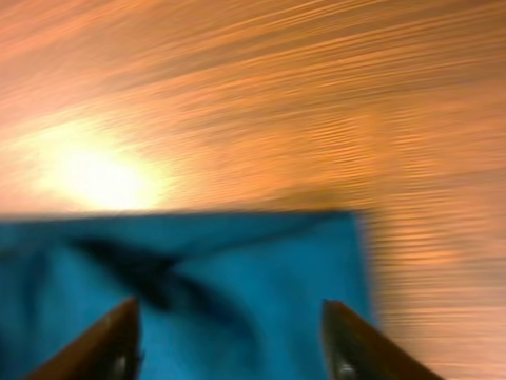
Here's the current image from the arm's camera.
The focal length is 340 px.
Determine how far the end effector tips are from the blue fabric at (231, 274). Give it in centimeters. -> 12.8 centimeters
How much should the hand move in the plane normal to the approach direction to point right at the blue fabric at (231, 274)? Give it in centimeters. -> left: 0.5 centimeters, down: 7.1 centimeters
